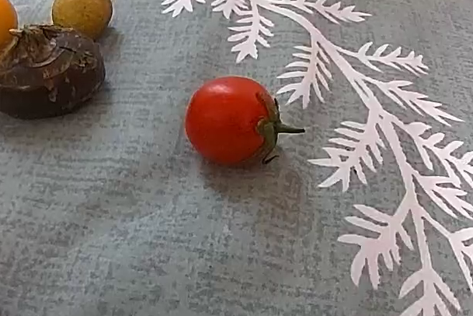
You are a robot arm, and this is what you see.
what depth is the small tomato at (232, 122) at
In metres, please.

Roughly 0.133 metres

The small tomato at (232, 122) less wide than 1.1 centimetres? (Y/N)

N

